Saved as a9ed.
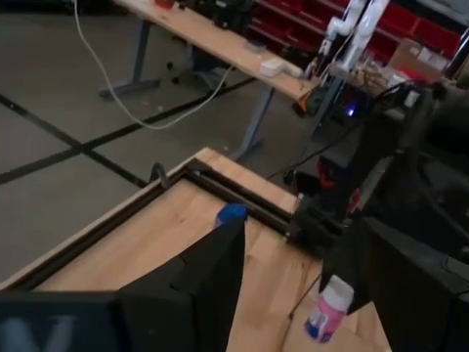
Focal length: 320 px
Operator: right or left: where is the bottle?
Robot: right
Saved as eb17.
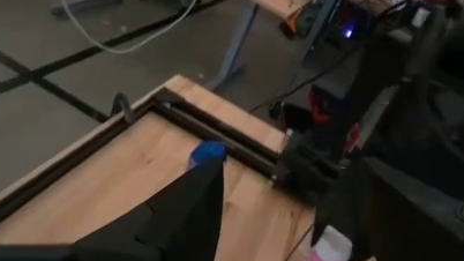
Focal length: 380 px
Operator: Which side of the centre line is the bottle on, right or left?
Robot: right
